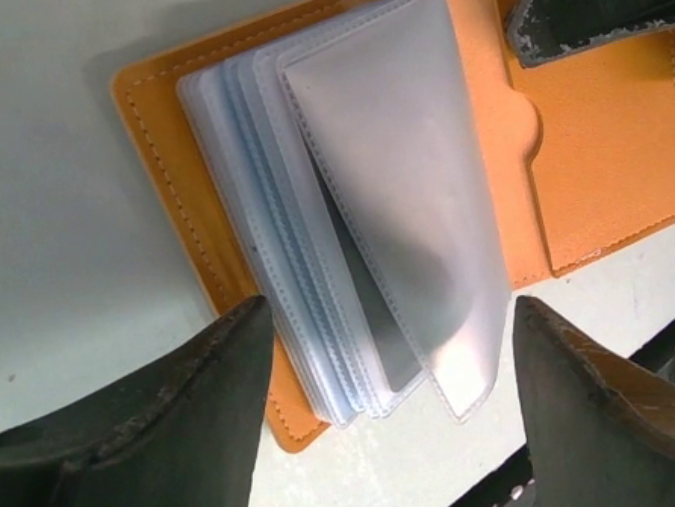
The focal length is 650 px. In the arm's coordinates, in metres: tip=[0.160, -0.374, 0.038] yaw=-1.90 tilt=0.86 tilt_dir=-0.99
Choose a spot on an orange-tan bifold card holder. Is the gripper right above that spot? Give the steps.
Orange-tan bifold card holder: pixel (580, 118)
Going straight down, the gripper lands at: (391, 311)
Gap right in the image ≈ 0.081 m
Gap up in the image ≈ 0.039 m
Image right, in the arm's axes = (cos(yaw), sin(yaw)) = (cos(-1.90), sin(-1.90)) = (-0.323, -0.946)
Image up, in the arm's axes = (-sin(yaw), cos(yaw)) = (0.946, -0.323)
Move = gap right × image right + gap up × image up = 0.081 × (-0.323, -0.946) + 0.039 × (0.946, -0.323) = (0.011, -0.089) m
Goal = tip + move = (0.160, -0.374) + (0.011, -0.089) = (0.171, -0.463) m
Length of the move = √(0.011² + (-0.089)²) = 0.090 m
Lined up (within 0.02 m)? 0.090 ≥ 0.02, so no
